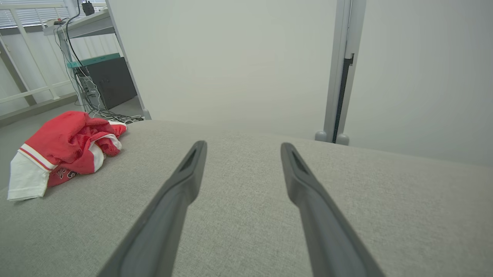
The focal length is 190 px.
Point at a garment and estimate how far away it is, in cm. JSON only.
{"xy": [64, 152], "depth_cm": 31.9}
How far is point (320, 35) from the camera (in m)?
0.532
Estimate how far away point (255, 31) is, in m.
0.609
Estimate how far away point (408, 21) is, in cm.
43.0
